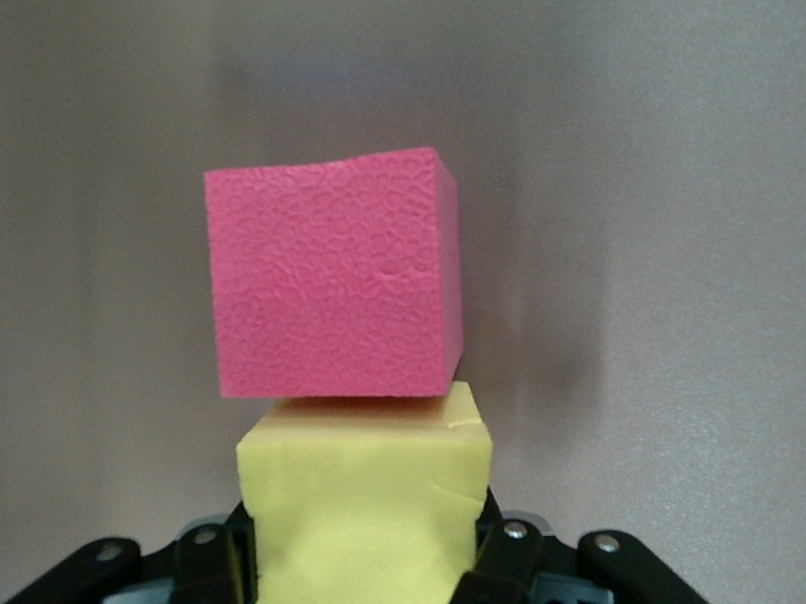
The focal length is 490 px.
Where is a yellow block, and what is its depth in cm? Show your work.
Location: (365, 490)
Opposite edges: (249, 513), (485, 489)
Size in the image = √((485 − 249)² + (513 − 489)²) = 237 px
Real size ≈ 5.9 cm
Depth = focal length × real size / size in the image = 490 × 5.9 / 237 = 12.2 cm
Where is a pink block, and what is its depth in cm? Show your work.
Location: (334, 257)
Opposite edges: (329, 162), (345, 396)
Size in the image = √((345 − 329)² + (396 − 162)²) = 235 px
Real size ≈ 5.7 cm
Depth = focal length × real size / size in the image = 490 × 5.7 / 235 = 11.9 cm
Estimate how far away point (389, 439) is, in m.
0.116
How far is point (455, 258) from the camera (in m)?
0.153
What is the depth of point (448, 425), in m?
0.119
